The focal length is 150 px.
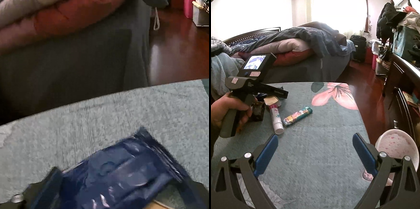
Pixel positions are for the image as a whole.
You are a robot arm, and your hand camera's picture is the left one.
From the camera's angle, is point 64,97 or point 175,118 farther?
point 64,97

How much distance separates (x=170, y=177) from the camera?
3.24 inches

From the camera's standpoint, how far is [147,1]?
27.6 cm

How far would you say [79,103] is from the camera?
171 mm

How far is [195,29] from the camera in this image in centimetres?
141.4

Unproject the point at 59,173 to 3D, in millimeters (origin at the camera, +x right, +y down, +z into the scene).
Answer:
(-34, 49, 95)

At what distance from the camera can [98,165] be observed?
0.327 ft

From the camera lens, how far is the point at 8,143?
6.09 inches

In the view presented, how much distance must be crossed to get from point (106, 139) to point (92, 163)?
0.038 m

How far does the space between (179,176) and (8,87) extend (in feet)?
2.034

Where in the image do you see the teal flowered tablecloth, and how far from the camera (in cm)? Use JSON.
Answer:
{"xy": [95, 124], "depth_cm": 14.9}

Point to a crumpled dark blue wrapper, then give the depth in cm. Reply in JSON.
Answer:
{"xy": [119, 185], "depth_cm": 8.4}

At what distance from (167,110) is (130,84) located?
9.89 inches

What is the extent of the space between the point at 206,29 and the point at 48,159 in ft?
6.790

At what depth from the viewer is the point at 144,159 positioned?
94mm

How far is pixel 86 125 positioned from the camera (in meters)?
0.151

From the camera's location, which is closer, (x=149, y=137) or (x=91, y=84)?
(x=149, y=137)

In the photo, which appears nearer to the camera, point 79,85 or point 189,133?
point 189,133

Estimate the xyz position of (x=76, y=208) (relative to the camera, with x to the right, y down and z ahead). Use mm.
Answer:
(-21, 68, 79)
